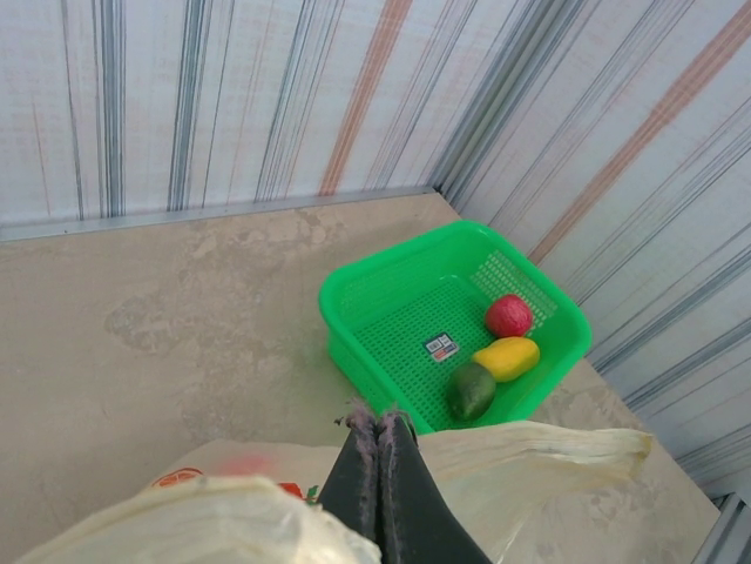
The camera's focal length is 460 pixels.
Is the red fruit's width under 4 cm?
no

Distance of the red fruit from the lens? Answer in a sentence.
Its depth is about 68.0 cm.

